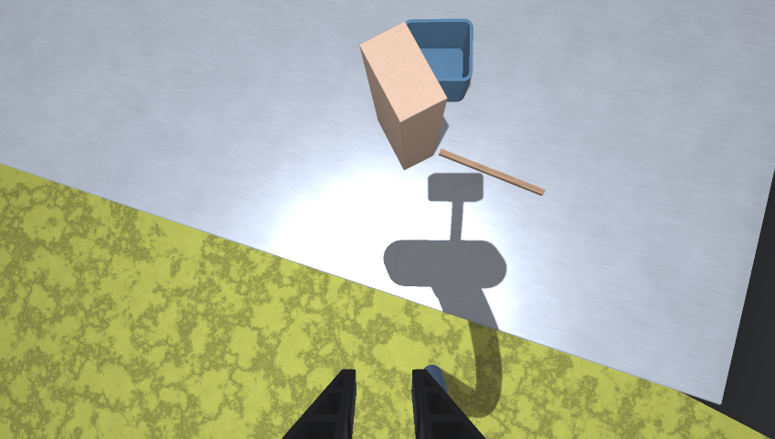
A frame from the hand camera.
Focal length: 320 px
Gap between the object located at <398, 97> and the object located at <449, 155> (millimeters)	9 mm
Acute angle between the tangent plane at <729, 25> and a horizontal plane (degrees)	0°
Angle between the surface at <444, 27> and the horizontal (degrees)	90°
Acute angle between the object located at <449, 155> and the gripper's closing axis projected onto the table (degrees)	23°
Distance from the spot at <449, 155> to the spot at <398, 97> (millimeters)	211 mm
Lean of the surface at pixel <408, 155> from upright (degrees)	0°
